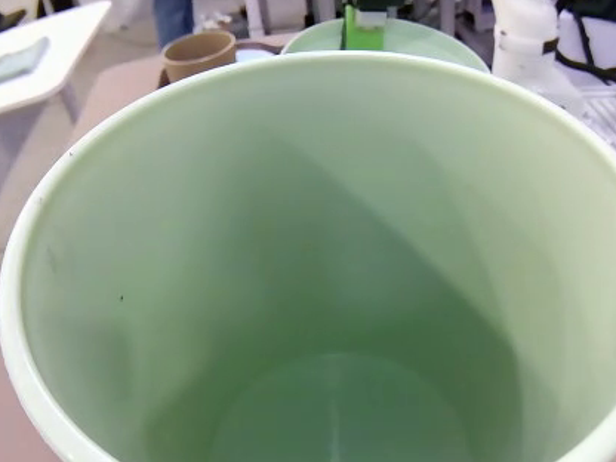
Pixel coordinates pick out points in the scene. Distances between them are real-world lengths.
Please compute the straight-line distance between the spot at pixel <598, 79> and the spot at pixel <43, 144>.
About 254.3 centimeters, straight-line.
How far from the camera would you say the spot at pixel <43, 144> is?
258.5 centimeters or so.
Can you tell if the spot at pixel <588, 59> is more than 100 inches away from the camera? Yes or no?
No.
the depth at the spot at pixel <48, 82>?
About 105.7 centimeters from the camera.
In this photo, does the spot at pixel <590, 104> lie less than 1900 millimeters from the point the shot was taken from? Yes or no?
Yes.
